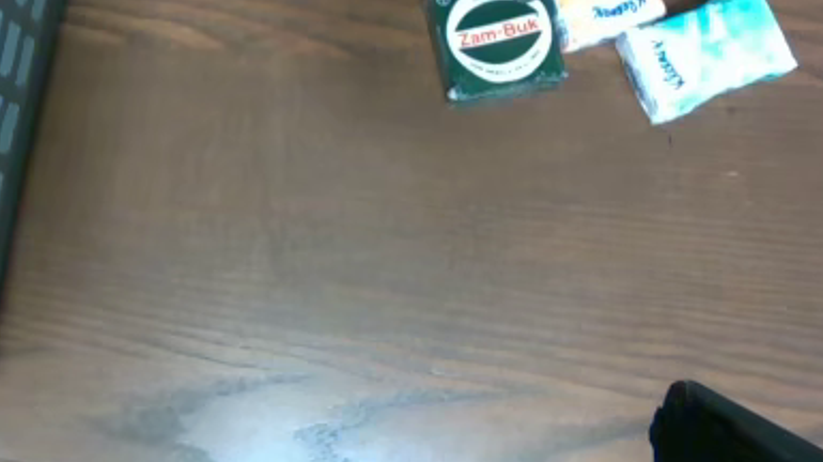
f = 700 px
jaw tip to the teal packet at (715, 48) distance (cm) = 34.6
